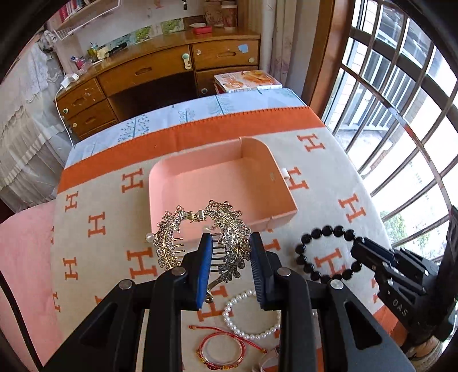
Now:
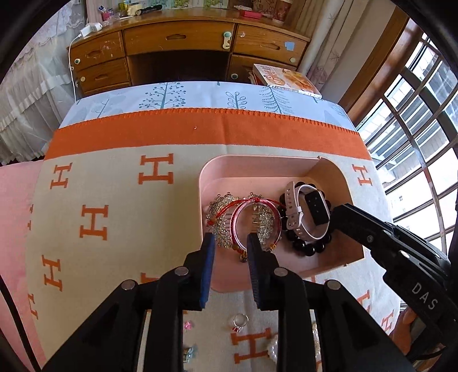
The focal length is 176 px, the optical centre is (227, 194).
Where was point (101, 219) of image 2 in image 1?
[101, 222]
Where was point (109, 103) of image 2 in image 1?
[97, 143]
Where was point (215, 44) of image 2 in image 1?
[178, 67]
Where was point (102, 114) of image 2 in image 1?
[93, 152]
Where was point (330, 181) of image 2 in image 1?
[260, 155]
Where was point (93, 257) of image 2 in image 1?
[97, 248]
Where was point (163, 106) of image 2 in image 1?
[134, 136]
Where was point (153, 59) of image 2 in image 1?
[131, 94]
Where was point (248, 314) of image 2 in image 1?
hidden
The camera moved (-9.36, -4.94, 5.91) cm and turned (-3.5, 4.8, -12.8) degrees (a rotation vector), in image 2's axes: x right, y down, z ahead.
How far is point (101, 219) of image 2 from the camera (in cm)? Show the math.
Match in image 1: (101, 222)
Lens distortion: too large to triangulate
Depth ≈ 17.2 cm
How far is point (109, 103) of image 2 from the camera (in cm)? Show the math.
Match in image 1: (97, 143)
Lens distortion: too large to triangulate
Depth ≈ 24.8 cm
